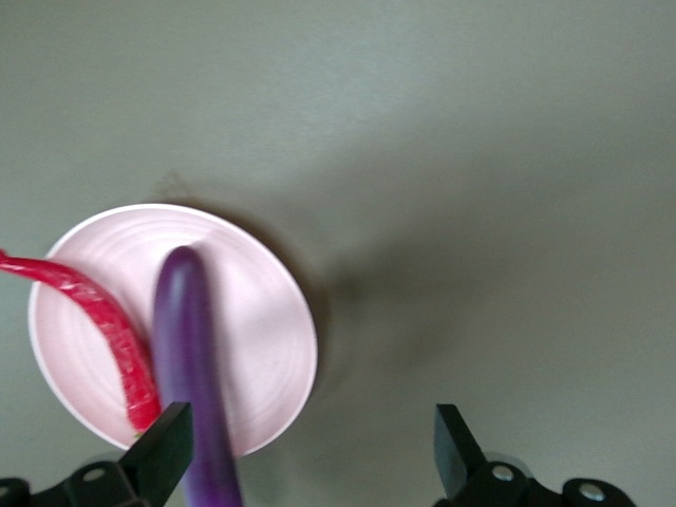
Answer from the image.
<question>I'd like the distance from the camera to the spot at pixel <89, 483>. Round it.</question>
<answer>That's 10 centimeters.</answer>
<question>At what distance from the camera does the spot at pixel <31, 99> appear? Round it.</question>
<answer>That's 26 centimeters.</answer>
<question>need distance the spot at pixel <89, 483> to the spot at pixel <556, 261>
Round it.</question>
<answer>They're about 28 centimeters apart.</answer>
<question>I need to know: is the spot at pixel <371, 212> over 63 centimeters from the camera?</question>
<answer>no</answer>
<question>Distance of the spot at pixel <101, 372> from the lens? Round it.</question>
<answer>It's roughly 30 centimeters from the lens.</answer>
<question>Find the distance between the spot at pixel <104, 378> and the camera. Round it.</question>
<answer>The spot at pixel <104, 378> sits about 30 centimeters away.</answer>
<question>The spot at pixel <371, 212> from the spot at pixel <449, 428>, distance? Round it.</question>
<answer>Roughly 17 centimeters.</answer>
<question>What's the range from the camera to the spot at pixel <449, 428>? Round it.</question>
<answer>13 centimeters or so.</answer>
